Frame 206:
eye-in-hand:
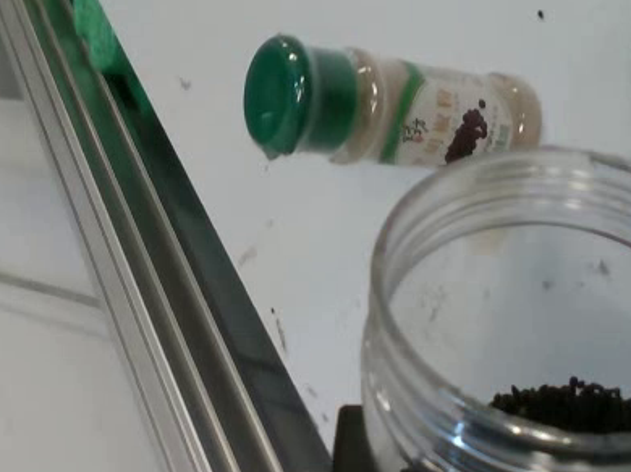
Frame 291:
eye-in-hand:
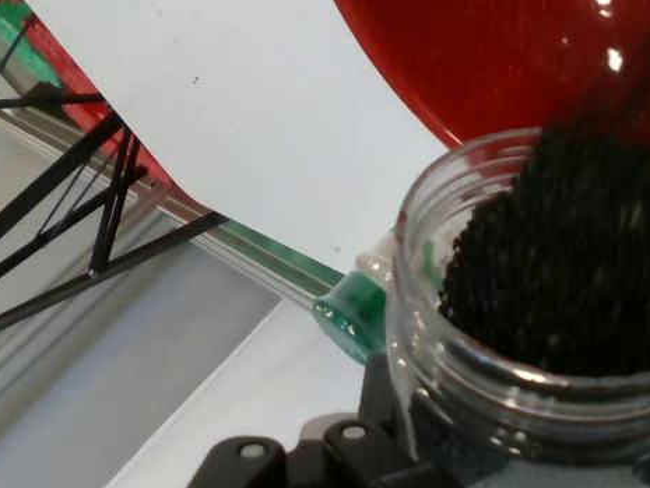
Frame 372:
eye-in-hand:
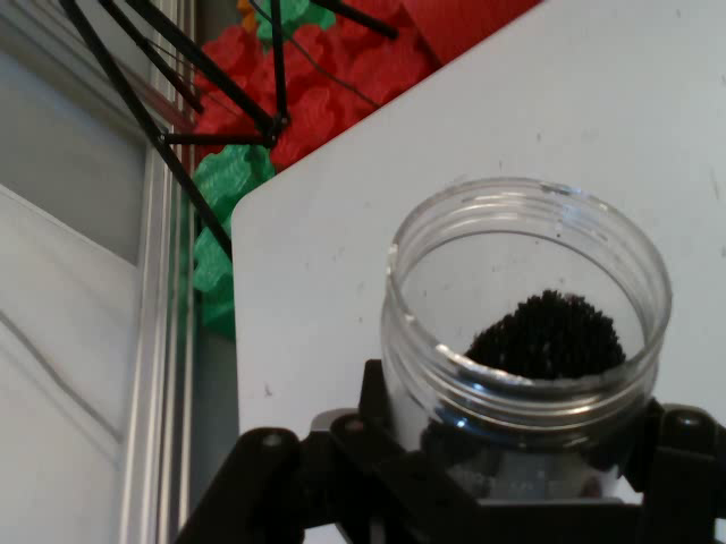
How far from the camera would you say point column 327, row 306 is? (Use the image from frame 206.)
About 0.472 m
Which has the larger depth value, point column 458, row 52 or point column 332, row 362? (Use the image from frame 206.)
Point column 332, row 362
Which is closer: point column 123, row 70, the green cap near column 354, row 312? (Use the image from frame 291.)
The green cap near column 354, row 312
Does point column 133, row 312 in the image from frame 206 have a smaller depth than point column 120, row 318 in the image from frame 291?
Yep
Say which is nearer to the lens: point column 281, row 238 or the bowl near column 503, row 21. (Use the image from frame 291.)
The bowl near column 503, row 21
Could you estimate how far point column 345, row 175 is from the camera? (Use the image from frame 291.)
About 0.510 m
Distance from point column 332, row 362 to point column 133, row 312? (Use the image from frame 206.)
About 0.279 m
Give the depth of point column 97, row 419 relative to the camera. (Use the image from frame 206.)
About 0.713 m
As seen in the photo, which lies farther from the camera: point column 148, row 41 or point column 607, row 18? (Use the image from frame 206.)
Point column 148, row 41
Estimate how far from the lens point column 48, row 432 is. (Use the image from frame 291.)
About 1.107 m
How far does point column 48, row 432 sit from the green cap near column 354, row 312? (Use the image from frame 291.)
About 0.887 m
